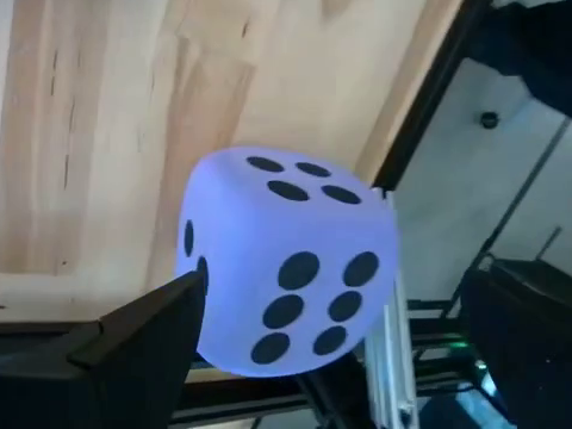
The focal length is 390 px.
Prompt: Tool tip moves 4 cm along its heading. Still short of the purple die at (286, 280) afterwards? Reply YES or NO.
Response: NO

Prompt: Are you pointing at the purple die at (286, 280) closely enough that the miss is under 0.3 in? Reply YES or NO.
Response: NO

